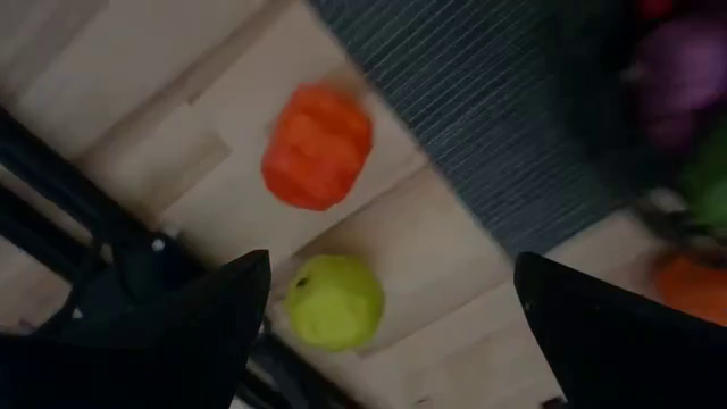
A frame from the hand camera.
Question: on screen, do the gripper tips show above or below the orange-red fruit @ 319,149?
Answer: below

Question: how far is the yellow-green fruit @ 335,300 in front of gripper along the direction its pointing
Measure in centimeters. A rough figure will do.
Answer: 12 cm

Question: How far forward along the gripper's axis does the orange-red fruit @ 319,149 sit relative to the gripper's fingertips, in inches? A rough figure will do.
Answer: 4 in

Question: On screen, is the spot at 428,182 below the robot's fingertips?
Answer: no

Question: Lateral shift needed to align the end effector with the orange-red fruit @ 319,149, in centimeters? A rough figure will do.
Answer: 3 cm left

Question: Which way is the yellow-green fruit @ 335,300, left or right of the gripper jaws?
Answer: left

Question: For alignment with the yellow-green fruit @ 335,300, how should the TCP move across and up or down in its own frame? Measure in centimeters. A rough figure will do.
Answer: 3 cm left, 9 cm down

